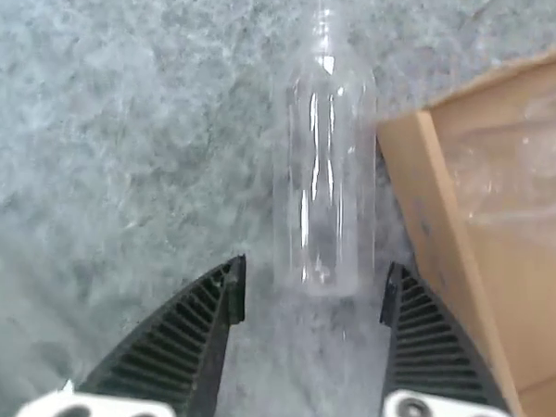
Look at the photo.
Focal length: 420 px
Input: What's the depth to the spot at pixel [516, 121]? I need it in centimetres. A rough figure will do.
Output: The spot at pixel [516, 121] sits about 21 centimetres away.
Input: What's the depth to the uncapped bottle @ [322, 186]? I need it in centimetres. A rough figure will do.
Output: The uncapped bottle @ [322, 186] sits about 20 centimetres away.
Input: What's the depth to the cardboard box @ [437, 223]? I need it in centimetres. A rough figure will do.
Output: The cardboard box @ [437, 223] sits about 16 centimetres away.
